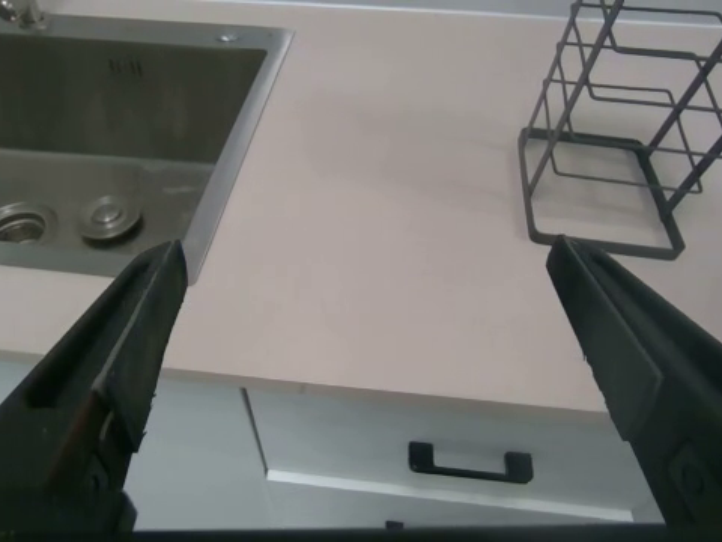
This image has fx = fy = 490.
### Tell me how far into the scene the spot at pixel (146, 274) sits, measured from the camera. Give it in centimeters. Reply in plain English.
The picture puts the spot at pixel (146, 274) at a depth of 10.4 cm.

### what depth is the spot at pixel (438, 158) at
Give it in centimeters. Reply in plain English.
The camera depth at the spot at pixel (438, 158) is 47.1 cm.

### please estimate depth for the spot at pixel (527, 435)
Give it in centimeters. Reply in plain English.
Seen from the camera, the spot at pixel (527, 435) lies at a depth of 38.0 cm.

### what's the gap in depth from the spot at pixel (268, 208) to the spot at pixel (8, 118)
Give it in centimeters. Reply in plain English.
From the camera, the spot at pixel (8, 118) is more distant than the spot at pixel (268, 208) by 26.8 cm.

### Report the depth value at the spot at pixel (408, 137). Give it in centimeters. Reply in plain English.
The distance from the camera to the spot at pixel (408, 137) is 49.1 cm.

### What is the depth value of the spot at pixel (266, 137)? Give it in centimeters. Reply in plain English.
The camera's distance to the spot at pixel (266, 137) comes out to 47.4 cm.

